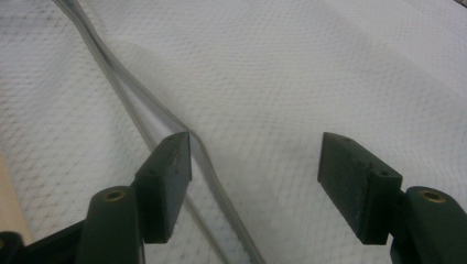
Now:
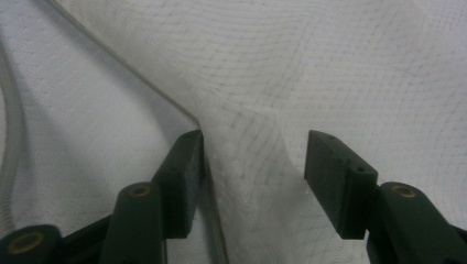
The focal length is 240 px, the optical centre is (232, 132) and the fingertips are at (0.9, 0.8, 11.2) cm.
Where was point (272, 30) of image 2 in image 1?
[263, 60]
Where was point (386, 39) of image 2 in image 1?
[349, 53]
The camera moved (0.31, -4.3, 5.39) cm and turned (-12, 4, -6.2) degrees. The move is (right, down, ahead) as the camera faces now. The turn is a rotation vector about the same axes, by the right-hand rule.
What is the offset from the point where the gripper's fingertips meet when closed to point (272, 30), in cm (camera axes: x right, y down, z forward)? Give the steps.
Same point in image 1: (263, 60)
Lens distortion: small
Corrected for the turn = (263, 60) rotated by (12, -4, 6.2) degrees = (259, 5)
Parallax in y = 5 - 30 = -25 px
Pixels from centre = 5 - 132 = -127 px
Depth = (focal length * move down - pixels from centre * move ahead) / parallax = (240 * (-4.3) - (-127) * 5.39) / (-25) = (-1032 - (-684.53)) / (-25) = -347.47 / (-25) = 13.9 cm
Right of the camera = (x - centre x) * depth / focal length = (272 - 232) * 13.9 / 240 = 2.3 cm
Down from the camera = (y - centre y) * depth / focal length = (30 - 132) * 13.9 / 240 = -5.9 cm
Offset = (right, down, depth) - fingertips = (2.3, -5.9, 13.9) - (0.9, 0.8, 11.2) = (1.4, -6.7, 2.7) cm
Between the fingers? no
